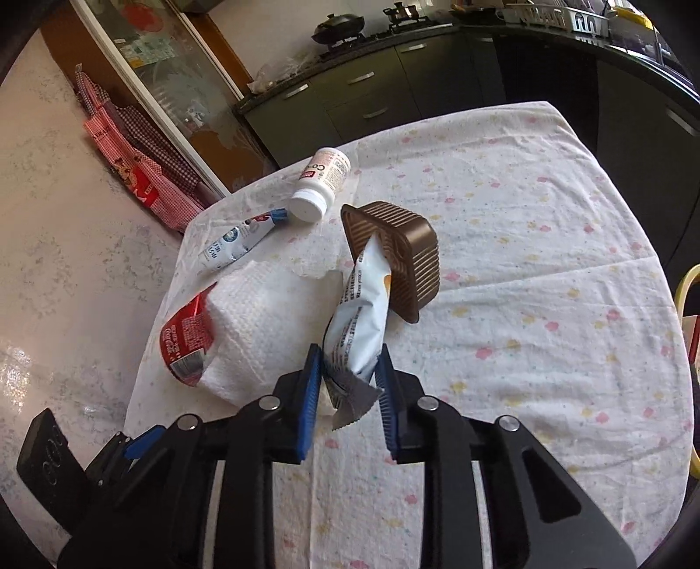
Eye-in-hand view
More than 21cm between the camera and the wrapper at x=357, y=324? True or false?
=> False
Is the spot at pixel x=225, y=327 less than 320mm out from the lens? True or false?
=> True
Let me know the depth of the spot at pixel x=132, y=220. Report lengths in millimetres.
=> About 784mm
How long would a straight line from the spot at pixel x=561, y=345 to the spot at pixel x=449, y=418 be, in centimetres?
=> About 11.0cm
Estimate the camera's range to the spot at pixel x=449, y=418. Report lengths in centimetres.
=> About 7.1cm
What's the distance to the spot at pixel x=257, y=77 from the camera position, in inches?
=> About 48.5in
